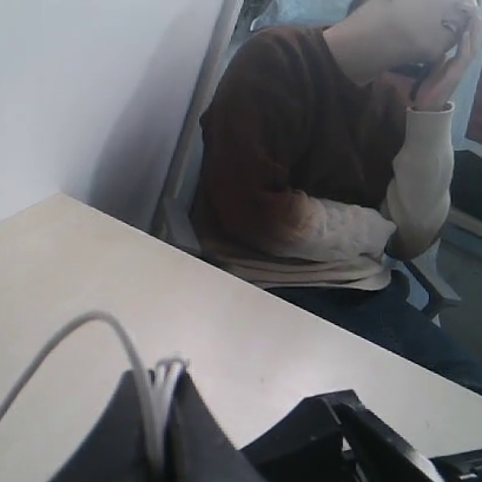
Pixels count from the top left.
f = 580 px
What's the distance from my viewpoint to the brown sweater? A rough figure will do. 0.98 m
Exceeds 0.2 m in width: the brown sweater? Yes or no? Yes
